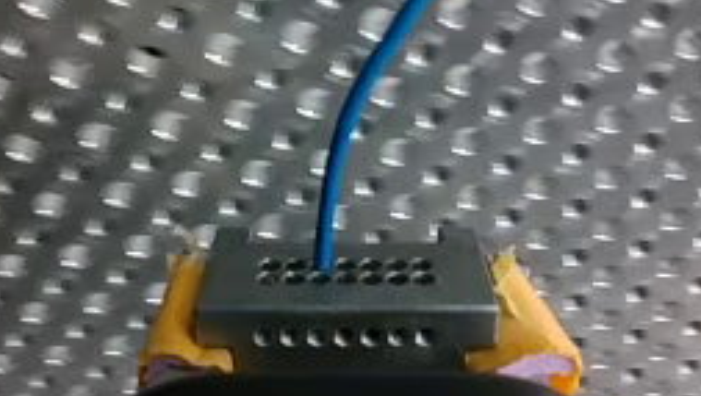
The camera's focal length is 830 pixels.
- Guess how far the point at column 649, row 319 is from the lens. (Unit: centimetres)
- 28.5 cm
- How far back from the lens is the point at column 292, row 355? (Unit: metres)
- 0.118 m
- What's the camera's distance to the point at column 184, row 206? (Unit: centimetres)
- 24.3 cm
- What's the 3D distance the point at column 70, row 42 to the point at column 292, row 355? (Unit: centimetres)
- 12.6 cm
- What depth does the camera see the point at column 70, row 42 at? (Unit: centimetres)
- 20.8 cm
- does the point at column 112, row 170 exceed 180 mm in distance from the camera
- yep
